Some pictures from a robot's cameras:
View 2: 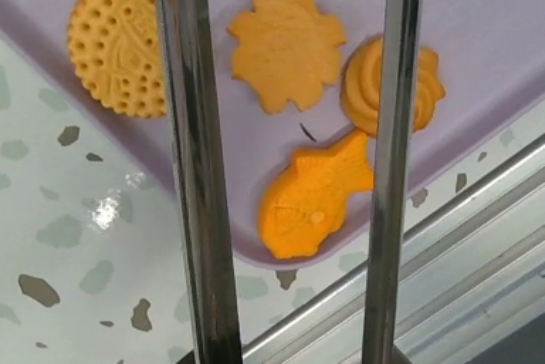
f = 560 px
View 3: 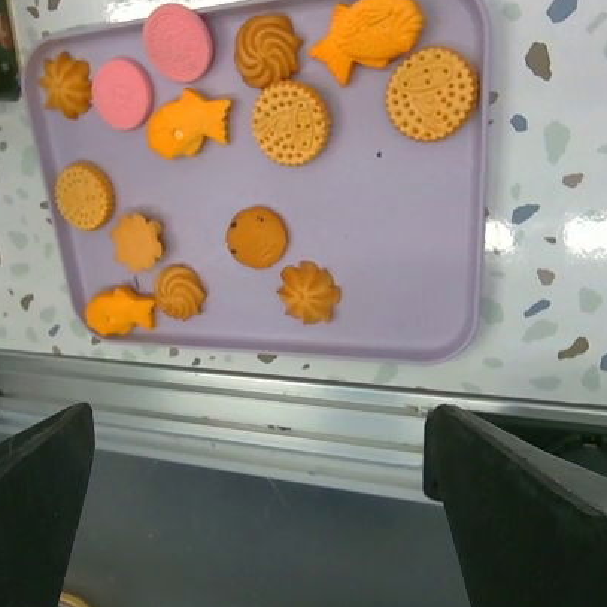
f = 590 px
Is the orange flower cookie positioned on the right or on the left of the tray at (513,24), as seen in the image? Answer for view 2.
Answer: left
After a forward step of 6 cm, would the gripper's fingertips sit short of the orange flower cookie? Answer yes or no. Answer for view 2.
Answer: yes
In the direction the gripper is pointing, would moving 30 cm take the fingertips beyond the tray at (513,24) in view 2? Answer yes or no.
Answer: yes
